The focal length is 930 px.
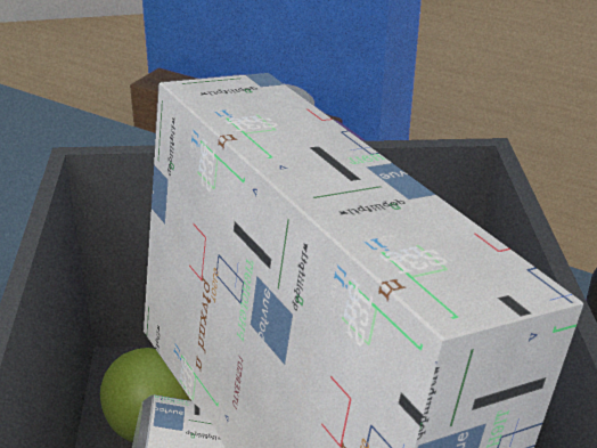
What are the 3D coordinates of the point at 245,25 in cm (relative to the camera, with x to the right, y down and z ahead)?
(-13.6, -50.6, 238.6)

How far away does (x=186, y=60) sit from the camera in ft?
8.369

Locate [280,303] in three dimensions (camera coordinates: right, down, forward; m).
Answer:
(-0.007, 0.033, 0.382)

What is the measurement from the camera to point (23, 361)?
48.1cm

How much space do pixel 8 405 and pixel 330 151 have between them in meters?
0.202

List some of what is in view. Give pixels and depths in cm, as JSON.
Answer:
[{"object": "box", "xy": [342, 315], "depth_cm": 34.3}]

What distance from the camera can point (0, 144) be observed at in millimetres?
959

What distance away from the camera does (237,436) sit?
0.437 meters

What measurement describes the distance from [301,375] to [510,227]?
0.251m

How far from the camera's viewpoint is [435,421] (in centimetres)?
31.5

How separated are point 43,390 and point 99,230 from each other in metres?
0.143

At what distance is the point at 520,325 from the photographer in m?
0.313

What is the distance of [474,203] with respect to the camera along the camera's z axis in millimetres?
640

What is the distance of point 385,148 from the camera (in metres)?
0.613
